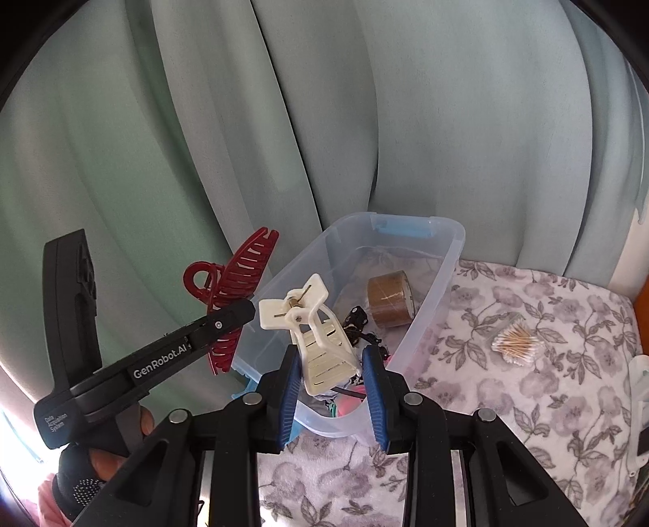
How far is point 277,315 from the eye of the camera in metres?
0.154

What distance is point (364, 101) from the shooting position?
30.5 cm

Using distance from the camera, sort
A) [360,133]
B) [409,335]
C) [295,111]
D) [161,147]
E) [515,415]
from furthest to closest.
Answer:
1. [360,133]
2. [295,111]
3. [161,147]
4. [515,415]
5. [409,335]

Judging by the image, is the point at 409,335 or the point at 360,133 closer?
the point at 409,335

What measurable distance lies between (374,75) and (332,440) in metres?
0.499

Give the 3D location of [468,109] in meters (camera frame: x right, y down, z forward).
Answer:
(0.185, -0.234, 0.229)

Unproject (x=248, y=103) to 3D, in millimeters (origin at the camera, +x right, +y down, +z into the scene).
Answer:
(-114, -258, 271)

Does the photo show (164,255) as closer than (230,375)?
Yes

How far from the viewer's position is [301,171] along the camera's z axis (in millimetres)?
375

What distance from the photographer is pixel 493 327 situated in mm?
323

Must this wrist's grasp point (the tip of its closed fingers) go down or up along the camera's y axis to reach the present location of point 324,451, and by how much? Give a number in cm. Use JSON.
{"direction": "down", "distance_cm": 18.7}

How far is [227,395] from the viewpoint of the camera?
35.5 cm

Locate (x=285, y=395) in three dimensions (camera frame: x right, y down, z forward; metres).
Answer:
(-0.016, 0.040, 0.084)

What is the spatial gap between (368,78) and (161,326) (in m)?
0.457

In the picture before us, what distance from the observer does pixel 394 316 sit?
35.8 centimetres

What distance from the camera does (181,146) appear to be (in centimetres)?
27.0

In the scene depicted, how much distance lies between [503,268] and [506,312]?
3.93 inches

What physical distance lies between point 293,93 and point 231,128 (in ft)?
0.370

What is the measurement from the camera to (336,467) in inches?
10.23

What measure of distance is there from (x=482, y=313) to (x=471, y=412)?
173 mm

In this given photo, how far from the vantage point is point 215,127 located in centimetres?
24.9

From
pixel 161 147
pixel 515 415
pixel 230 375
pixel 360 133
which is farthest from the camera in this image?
pixel 230 375

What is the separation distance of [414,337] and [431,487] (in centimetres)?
16.2

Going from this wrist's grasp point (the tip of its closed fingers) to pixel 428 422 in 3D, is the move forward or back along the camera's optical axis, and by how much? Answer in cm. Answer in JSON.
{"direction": "back", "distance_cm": 6.6}

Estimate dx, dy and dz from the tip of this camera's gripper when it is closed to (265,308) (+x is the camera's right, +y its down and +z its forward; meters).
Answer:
(-0.043, -0.022, 0.031)

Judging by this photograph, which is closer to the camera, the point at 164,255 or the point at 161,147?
the point at 161,147

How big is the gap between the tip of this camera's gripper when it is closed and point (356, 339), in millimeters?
284
